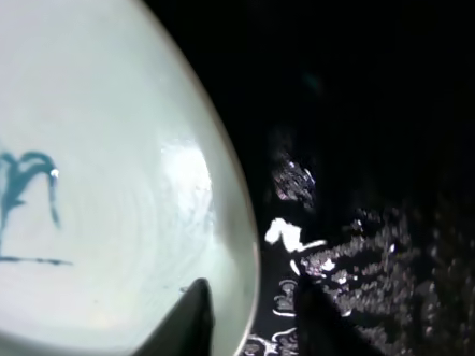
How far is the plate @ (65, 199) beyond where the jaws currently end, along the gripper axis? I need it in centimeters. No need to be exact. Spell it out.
two centimetres
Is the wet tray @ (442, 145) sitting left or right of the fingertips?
right
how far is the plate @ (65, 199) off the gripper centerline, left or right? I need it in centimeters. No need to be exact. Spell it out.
left by five centimetres
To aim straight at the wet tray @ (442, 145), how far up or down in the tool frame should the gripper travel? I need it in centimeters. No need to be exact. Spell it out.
up by four centimetres
